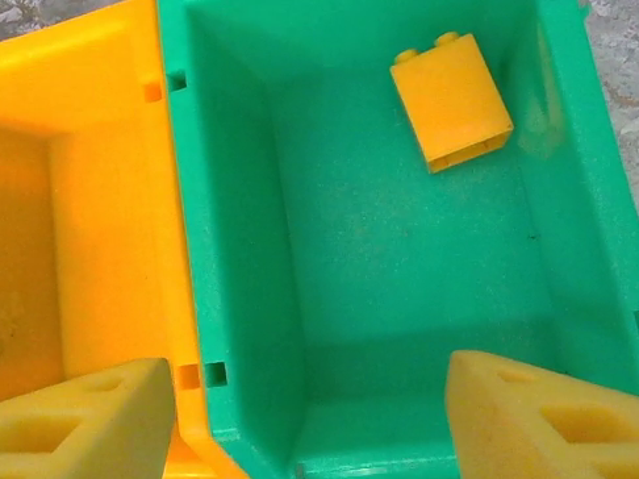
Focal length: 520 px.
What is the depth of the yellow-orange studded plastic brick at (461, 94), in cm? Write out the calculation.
Physical span ~ 3.1 cm
Edges: (408, 116), (493, 82)
Span in the image = sqrt((493 - 408)**2 + (116 - 82)**2) = 92 px
Depth = focal length * physical span / span in the image = 520 * 3.1 / 92 = 17.5 cm
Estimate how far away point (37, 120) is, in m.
0.24
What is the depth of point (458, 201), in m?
0.21
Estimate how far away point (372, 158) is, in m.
0.22
